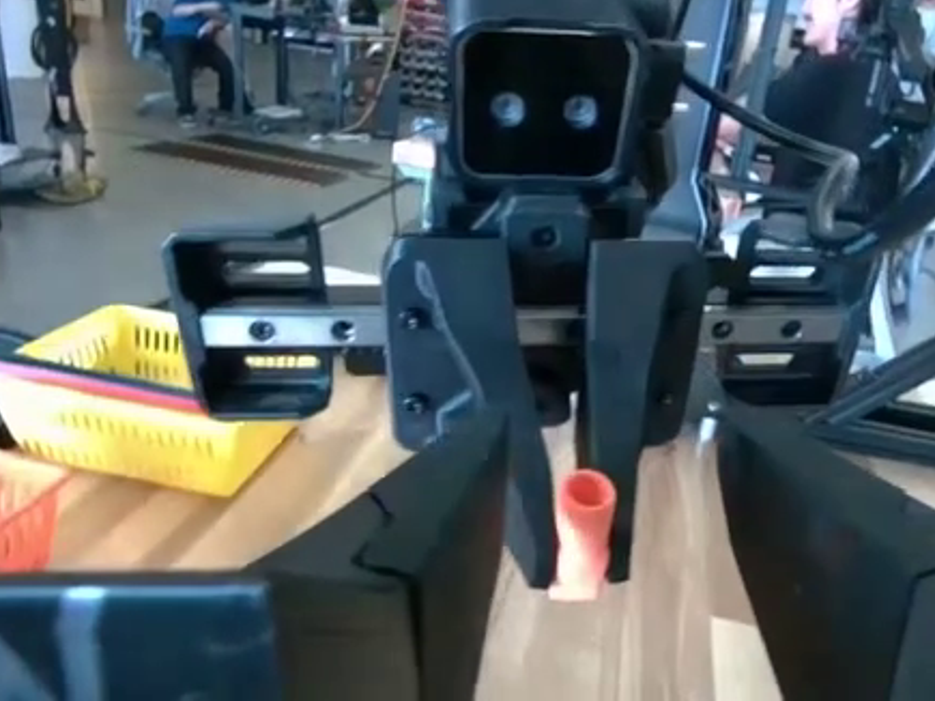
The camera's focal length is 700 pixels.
forward distance from the jaw tips along the approach axis to the eraser: 0.006 metres
sideways move to the eraser: 0.006 metres to the left
